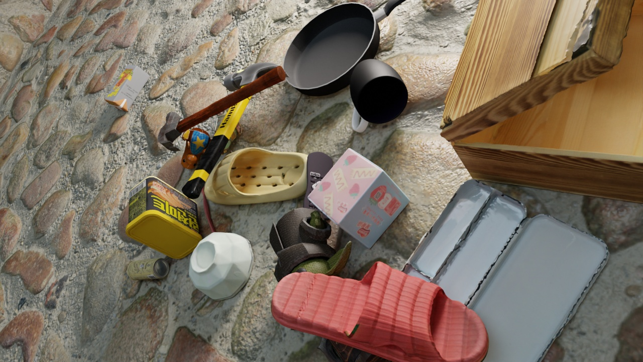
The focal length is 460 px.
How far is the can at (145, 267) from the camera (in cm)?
88.3
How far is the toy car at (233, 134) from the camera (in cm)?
94.7
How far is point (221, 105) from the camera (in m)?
0.854
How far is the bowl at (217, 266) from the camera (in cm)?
77.0
